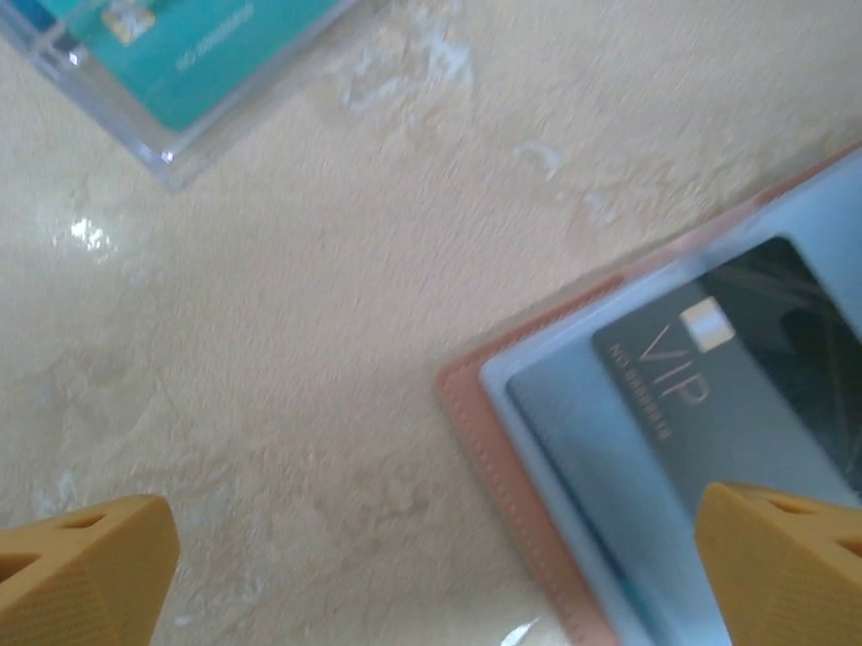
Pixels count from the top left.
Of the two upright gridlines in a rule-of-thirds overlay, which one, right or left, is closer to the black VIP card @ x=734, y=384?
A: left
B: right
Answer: B: right
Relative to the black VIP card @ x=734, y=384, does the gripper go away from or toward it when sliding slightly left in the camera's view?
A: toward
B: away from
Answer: B: away from
